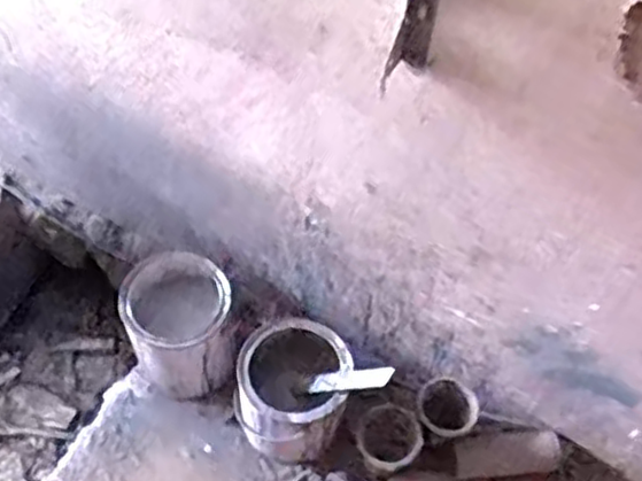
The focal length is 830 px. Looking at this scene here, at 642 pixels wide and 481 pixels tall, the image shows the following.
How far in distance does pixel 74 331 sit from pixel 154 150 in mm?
609

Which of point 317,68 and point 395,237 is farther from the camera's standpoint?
point 395,237

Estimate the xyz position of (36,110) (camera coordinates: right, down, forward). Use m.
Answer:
(-0.480, -0.211, 1.430)

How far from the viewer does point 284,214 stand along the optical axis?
4.087 ft

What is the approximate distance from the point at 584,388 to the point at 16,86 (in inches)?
39.92

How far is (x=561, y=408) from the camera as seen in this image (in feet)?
4.072

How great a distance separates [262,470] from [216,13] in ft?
2.360

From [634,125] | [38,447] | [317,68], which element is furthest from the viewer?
[38,447]

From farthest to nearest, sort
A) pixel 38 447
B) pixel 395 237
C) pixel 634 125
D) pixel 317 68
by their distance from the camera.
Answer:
pixel 38 447 > pixel 395 237 > pixel 317 68 > pixel 634 125

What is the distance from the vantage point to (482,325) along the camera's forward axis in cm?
119.6

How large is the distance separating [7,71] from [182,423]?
0.636 m

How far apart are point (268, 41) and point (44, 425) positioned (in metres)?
0.974

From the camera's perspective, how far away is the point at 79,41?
3.858 ft

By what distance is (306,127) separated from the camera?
1.048 meters

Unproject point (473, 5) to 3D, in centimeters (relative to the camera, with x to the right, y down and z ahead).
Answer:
(13.8, -20.7, 78.2)

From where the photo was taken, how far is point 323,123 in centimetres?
102.5

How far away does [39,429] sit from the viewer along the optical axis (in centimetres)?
157.5

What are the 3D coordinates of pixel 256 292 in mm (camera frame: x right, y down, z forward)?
(-116, 99, 1490)

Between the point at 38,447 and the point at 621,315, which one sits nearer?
the point at 621,315

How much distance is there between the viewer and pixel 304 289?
4.608 ft

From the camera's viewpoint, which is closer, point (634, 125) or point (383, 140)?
point (634, 125)

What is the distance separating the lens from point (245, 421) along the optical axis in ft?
4.117

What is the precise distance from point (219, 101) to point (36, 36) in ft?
1.062
